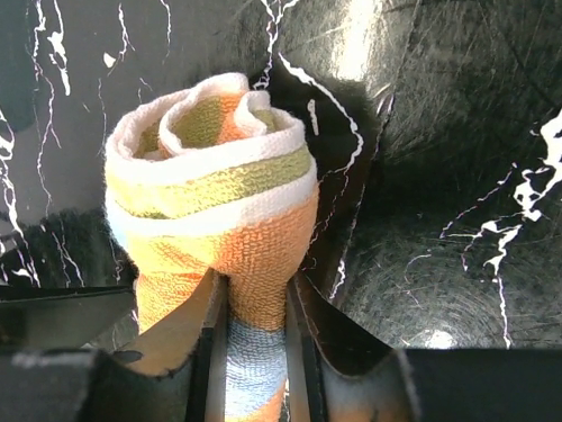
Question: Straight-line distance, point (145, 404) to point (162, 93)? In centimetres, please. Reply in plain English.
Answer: The estimated distance from point (162, 93) to point (145, 404) is 14.1 centimetres.

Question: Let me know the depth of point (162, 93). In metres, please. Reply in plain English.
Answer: Seen from the camera, point (162, 93) lies at a depth of 0.166 metres.

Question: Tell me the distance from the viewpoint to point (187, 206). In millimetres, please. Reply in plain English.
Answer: The depth of point (187, 206) is 113 millimetres.

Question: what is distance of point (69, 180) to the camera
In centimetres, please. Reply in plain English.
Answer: The depth of point (69, 180) is 22.3 centimetres.

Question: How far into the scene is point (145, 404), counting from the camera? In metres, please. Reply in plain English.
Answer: Point (145, 404) sits 0.045 metres from the camera.

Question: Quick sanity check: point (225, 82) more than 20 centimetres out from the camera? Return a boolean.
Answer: False

